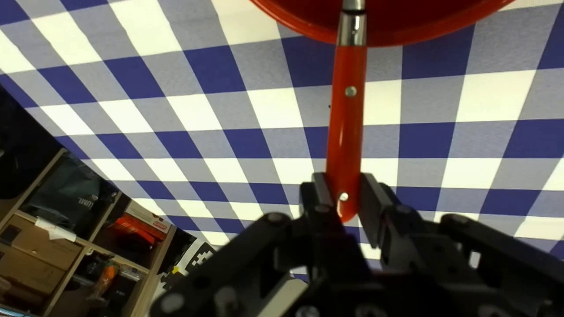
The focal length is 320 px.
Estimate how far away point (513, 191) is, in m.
0.304
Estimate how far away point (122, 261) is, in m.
1.764
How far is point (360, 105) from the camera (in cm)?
15.4
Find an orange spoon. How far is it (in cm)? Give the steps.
Pixel: (346, 123)
Edges: (330, 110), (363, 111)
Span in the image = √((363 − 330)² + (111 − 110)²) = 33 px
Real span ≈ 1.6 cm
Depth = focal length × real span ÷ span in the image = 320 × 1.6 ÷ 33 = 15.5 cm
